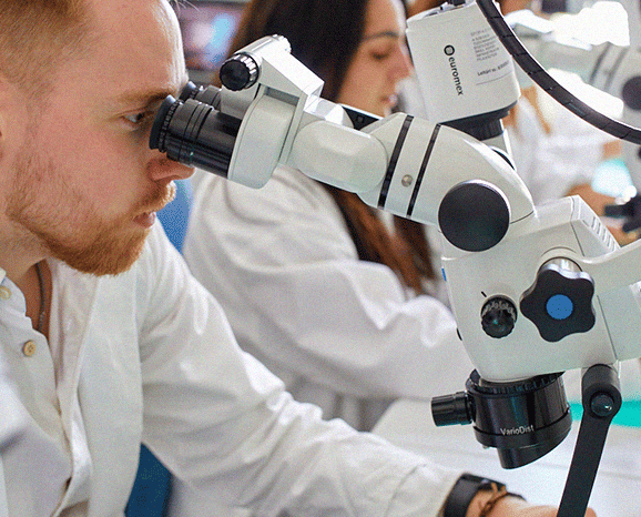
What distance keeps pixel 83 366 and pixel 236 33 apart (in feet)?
2.95

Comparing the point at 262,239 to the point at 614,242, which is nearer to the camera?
the point at 614,242

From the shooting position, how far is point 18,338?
94 centimetres

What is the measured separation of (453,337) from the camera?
1486mm

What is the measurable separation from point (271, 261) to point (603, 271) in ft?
3.18

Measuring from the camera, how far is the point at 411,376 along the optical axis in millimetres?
1478

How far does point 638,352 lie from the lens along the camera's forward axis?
0.67 m

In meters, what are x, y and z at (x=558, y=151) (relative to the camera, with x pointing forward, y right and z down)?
(3.00, 0.76, -0.34)

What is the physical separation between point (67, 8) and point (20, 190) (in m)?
0.17

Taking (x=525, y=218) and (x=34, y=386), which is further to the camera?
(x=34, y=386)

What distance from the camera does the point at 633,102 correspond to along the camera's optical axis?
144 centimetres

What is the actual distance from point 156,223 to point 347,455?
1.28 ft

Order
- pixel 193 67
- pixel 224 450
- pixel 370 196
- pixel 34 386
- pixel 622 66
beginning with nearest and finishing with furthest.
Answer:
pixel 370 196 < pixel 34 386 < pixel 224 450 < pixel 622 66 < pixel 193 67

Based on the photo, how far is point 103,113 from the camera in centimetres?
83

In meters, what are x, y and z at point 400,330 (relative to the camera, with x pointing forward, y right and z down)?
(1.50, 0.13, 0.12)

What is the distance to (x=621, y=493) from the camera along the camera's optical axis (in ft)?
3.57

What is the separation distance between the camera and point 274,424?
116 centimetres

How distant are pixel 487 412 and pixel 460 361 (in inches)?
30.4

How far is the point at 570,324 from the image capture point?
2.02ft

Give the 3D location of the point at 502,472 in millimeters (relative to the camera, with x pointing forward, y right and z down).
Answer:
(1152, 225, 263)

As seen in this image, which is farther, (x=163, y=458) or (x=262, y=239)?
(x=262, y=239)

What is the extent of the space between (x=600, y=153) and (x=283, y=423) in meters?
2.25

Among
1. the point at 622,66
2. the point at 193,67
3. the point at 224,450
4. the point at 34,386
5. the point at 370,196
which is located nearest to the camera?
the point at 370,196
